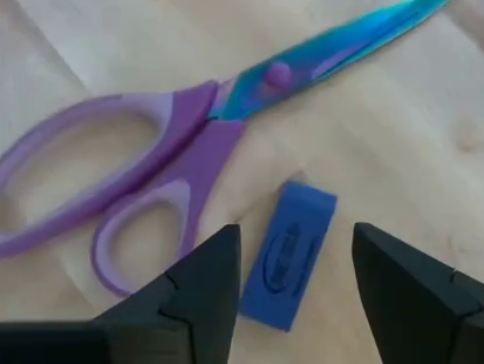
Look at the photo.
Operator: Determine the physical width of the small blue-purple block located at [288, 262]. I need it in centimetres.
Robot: It measures about 1.9 cm.
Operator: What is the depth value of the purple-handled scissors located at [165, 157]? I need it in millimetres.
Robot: Looks like 137 mm.
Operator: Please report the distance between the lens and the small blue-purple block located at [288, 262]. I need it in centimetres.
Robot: Approximately 13.3 cm.
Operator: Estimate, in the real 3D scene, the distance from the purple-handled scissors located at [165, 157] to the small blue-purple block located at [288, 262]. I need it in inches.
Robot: Somewhere around 2.2 in.
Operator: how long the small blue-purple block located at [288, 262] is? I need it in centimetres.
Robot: Roughly 5.0 cm at its longest.
